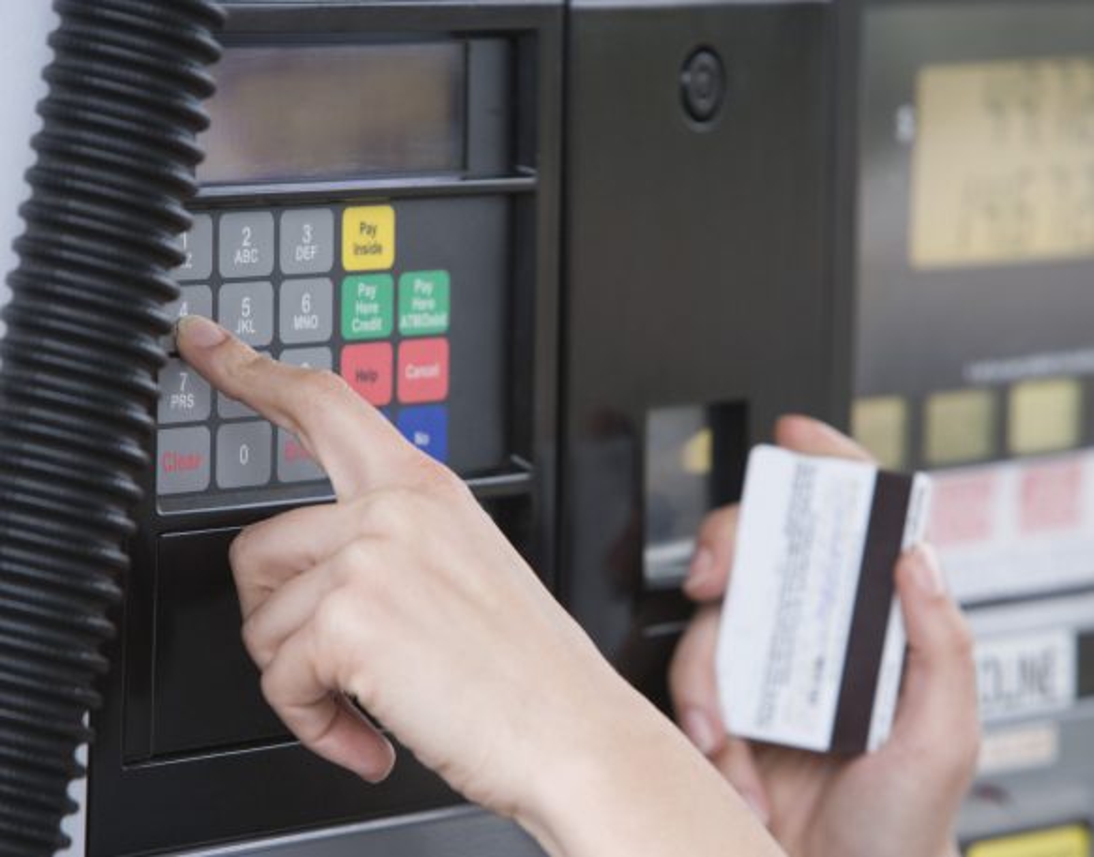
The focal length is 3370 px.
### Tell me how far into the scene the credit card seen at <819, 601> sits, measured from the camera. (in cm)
Roughly 108.1 centimetres

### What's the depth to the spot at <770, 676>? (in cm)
Roughly 108.7 centimetres

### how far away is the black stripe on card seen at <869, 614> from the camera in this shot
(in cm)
Roughly 108.7 centimetres

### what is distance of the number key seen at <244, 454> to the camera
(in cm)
Roughly 98.3 centimetres

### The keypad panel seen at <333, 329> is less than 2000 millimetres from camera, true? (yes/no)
Yes

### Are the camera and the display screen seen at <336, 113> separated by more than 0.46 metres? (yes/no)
Yes

